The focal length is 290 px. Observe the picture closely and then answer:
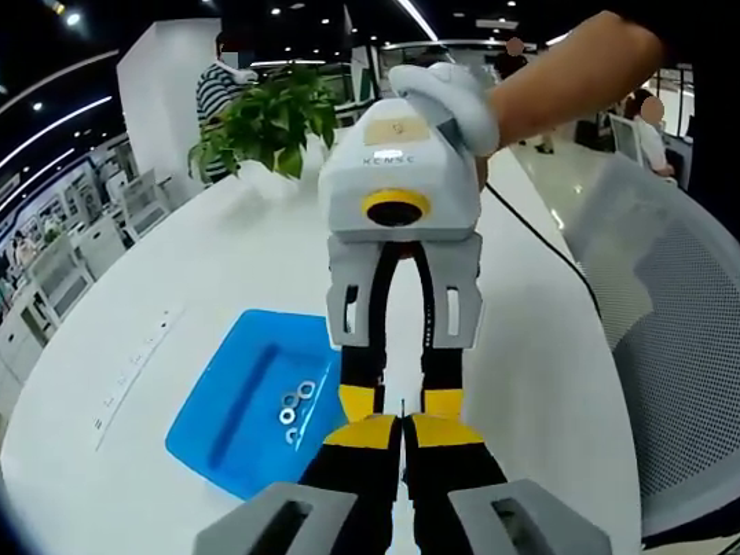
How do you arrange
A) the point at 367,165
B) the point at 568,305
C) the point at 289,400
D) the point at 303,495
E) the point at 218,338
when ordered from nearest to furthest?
the point at 303,495 < the point at 367,165 < the point at 289,400 < the point at 568,305 < the point at 218,338

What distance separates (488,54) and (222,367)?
20.521ft

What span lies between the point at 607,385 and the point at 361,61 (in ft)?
7.14

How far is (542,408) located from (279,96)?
28.60 inches

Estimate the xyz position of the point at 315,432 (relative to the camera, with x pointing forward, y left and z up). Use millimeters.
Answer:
(191, 43, -113)

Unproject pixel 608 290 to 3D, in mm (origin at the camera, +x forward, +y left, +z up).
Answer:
(293, -318, -16)

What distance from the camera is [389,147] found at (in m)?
0.10

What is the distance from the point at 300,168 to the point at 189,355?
0.46 metres

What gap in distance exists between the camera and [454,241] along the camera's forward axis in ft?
0.50

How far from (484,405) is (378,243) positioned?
0.534 feet

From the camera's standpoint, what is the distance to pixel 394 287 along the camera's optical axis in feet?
1.17

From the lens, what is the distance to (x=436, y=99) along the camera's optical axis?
0.10 meters

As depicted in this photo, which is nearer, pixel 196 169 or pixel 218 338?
pixel 218 338

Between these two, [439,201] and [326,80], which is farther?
[326,80]

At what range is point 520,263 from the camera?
35.2 centimetres

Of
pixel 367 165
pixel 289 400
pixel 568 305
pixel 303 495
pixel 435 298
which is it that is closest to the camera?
pixel 303 495

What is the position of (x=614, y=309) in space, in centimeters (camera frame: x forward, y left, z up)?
(28.0, -31.7, -4.1)

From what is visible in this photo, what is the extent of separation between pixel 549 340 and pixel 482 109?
241 mm

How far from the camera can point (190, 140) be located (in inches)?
94.07

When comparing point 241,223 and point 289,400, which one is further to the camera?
point 241,223

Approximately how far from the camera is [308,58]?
13.286 feet

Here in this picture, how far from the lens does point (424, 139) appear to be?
0.10 m

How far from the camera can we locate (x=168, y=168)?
2340mm
